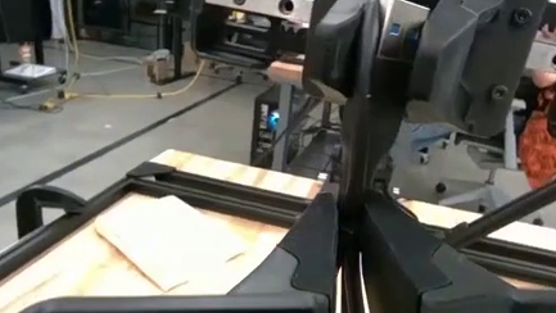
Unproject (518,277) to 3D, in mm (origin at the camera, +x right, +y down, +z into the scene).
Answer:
(344, 174, 576)

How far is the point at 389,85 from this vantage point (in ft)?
0.331

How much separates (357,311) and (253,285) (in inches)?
1.64

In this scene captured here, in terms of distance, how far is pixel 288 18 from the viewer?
0.163m

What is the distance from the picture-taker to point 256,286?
2.44 inches

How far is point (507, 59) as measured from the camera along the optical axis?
12.1 cm

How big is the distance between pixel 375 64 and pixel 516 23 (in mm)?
53

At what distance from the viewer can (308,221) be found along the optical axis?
0.287 feet

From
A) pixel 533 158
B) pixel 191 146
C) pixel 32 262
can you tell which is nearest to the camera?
pixel 32 262

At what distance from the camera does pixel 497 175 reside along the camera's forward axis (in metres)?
2.419

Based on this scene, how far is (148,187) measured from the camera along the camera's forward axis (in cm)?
70.9

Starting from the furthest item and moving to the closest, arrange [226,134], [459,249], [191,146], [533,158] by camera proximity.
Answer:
[226,134]
[191,146]
[533,158]
[459,249]

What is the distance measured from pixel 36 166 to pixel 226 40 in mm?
2886

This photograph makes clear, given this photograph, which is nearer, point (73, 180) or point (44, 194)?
point (44, 194)

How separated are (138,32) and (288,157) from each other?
3926 millimetres

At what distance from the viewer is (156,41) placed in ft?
17.975

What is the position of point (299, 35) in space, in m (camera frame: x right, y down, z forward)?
(0.009, -0.051, 0.172)

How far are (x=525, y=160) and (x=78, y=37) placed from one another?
5.496 metres

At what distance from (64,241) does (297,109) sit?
1733mm

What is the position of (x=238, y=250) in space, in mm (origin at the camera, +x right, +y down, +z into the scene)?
(-53, 128, 578)

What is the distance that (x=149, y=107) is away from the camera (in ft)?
13.031

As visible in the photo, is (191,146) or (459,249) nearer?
(459,249)

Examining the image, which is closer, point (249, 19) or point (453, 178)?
point (249, 19)
